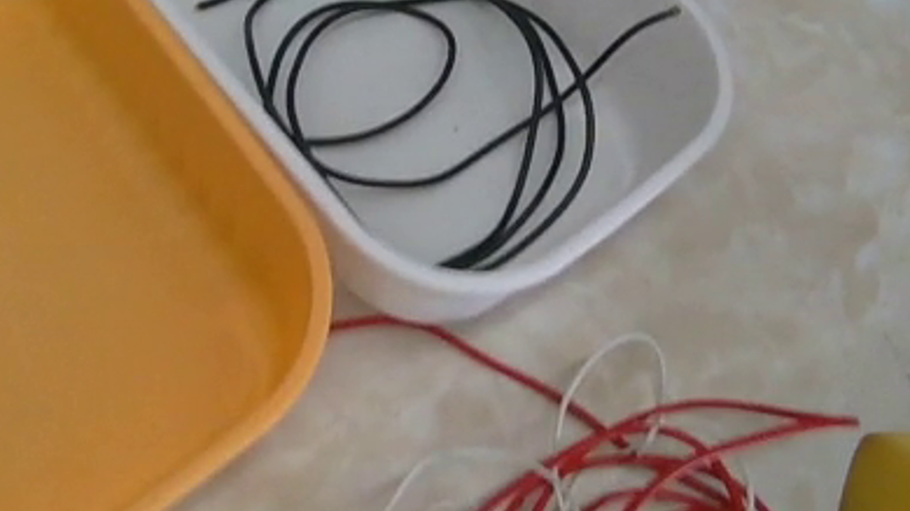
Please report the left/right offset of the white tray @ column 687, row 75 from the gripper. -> right by 109 millimeters
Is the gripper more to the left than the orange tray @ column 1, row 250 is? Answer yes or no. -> no
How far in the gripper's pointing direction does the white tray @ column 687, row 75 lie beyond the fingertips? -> 241 millimeters
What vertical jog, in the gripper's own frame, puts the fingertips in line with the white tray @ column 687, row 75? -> down by 53 millimeters
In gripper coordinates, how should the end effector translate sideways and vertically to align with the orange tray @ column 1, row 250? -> left by 130 millimeters / down by 98 millimeters
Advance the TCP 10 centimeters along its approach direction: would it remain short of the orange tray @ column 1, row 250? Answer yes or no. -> yes
